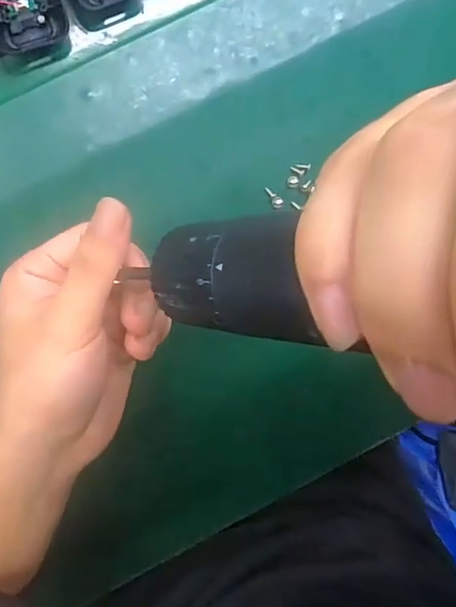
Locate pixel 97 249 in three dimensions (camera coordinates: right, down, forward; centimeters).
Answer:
(-5.2, -2.2, 19.3)

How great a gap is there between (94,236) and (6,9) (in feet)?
0.539

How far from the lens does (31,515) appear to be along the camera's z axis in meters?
0.229

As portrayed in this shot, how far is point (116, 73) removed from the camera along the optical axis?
10.87 inches

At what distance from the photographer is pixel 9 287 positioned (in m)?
0.219

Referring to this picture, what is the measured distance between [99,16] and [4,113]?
0.259 ft

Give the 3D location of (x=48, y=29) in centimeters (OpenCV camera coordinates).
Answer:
(-10.3, -15.8, 26.3)

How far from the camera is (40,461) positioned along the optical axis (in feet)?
0.709

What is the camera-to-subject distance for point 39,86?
27.0 centimetres

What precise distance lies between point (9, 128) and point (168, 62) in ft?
0.330

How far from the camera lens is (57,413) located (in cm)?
20.4

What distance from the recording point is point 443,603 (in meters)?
0.293

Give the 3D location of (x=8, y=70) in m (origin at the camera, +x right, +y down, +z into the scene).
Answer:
(-0.128, -0.136, 0.266)

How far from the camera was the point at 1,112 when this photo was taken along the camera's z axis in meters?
0.267

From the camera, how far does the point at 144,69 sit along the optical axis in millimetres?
278
